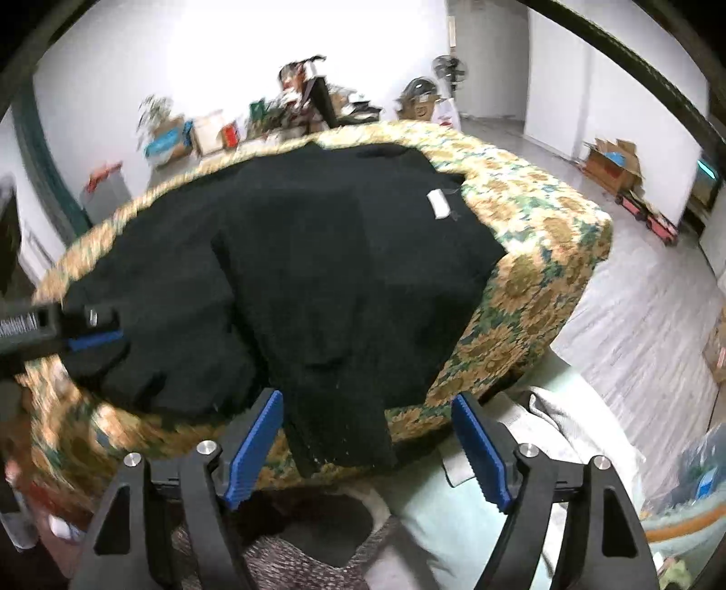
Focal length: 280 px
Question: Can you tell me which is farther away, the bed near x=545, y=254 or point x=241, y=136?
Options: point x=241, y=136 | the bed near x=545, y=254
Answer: point x=241, y=136

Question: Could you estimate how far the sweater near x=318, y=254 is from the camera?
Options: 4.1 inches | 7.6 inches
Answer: 7.6 inches

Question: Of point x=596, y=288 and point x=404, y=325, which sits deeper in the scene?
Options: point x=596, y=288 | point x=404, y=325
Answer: point x=596, y=288

